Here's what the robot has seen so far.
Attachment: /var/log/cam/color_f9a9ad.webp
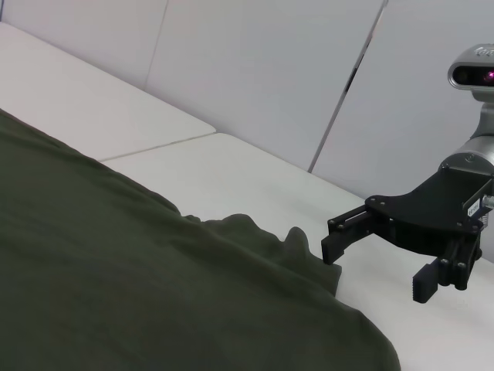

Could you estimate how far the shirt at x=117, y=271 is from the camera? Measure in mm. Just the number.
397
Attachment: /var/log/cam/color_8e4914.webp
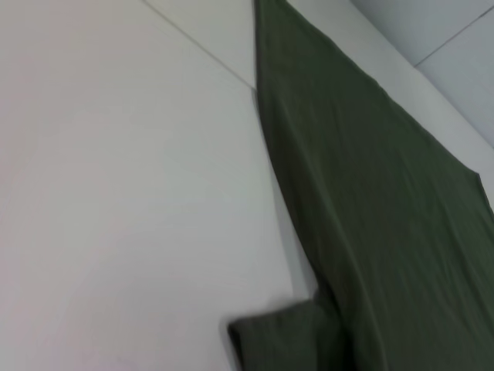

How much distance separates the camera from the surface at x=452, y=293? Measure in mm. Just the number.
440
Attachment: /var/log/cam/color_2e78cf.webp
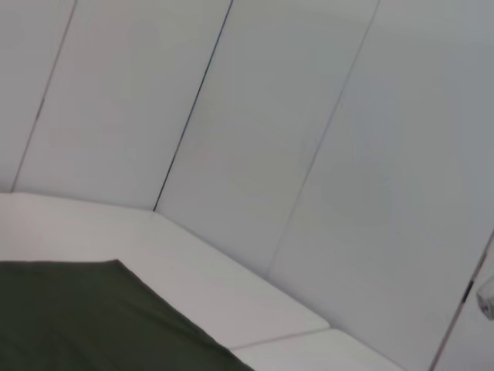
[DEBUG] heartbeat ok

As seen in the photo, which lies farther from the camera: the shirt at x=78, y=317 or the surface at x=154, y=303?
surface at x=154, y=303
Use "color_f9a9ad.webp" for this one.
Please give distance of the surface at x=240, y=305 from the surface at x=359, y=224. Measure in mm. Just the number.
126
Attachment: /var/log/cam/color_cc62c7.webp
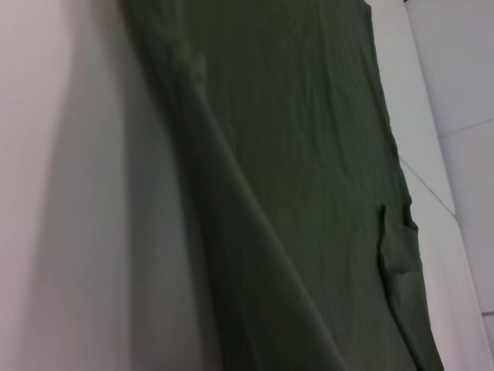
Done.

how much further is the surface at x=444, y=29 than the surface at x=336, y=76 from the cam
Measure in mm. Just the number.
530
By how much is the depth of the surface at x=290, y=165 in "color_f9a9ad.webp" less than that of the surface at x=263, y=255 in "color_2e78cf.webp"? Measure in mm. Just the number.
190
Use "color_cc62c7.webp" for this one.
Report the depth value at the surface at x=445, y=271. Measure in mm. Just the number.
738
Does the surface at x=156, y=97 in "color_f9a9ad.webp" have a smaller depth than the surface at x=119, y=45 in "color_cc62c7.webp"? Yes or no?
No.
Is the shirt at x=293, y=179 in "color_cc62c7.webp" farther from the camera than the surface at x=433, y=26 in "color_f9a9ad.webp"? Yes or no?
No.
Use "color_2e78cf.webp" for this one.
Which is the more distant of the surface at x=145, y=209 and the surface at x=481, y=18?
surface at x=145, y=209
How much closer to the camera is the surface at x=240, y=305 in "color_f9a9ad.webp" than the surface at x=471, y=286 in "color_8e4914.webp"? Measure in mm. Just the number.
70
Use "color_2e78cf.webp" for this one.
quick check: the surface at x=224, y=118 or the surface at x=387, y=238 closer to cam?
surface at x=387, y=238
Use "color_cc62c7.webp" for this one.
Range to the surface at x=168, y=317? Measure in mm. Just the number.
232
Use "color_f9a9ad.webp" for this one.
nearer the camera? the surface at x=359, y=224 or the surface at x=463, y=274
surface at x=463, y=274
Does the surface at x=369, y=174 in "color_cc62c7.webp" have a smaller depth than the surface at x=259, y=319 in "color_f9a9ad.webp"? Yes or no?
No.
